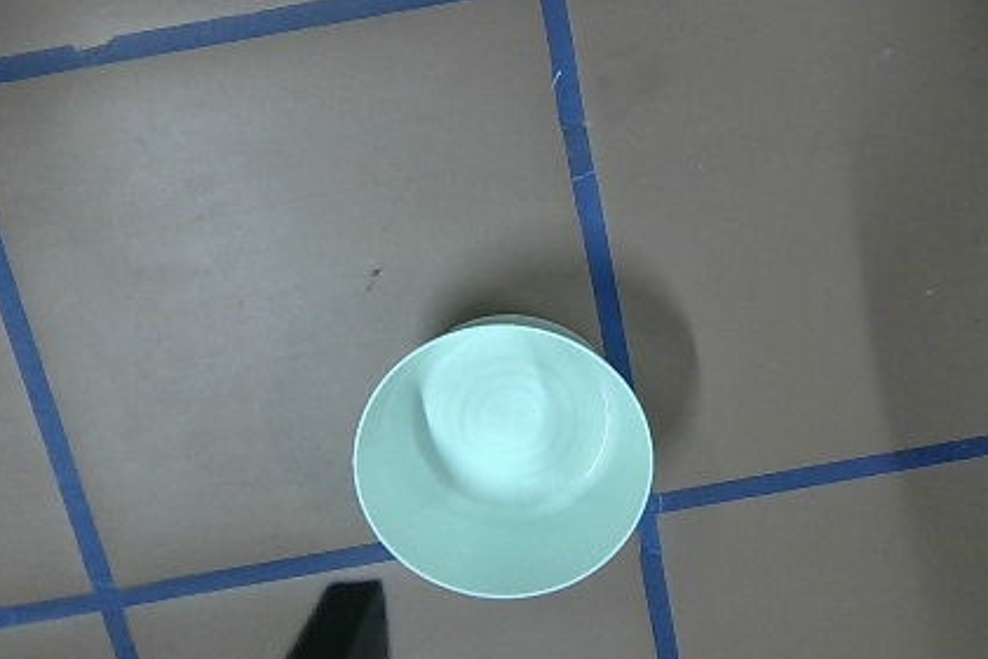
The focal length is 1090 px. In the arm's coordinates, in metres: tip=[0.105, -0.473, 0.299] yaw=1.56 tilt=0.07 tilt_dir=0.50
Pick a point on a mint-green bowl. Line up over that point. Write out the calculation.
Mint-green bowl: at (503, 442)
Where the gripper would land: (635, 220)
Offset right in the image ≈ -0.060 m
Offset up in the image ≈ -0.098 m
Image right, in the arm's axes = (cos(yaw), sin(yaw)) = (cos(1.56), sin(1.56)) = (0.011, 1.000)
Image up, in the arm's axes = (-sin(yaw), cos(yaw)) = (-1.000, 0.011)
Move = offset right · image right + offset up · image up = -0.060 · (0.011, 1.000) + (-0.098) · (-1.000, 0.011) = (0.097, -0.061) m
Goal = tip + move = (0.105, -0.473) + (0.097, -0.061) = (0.202, -0.534) m
Length of the move = √(0.097² + (-0.061)²) = 0.115 m
Lined up before moving (within 0.02 m)? 0.115 ≥ 0.02, so no
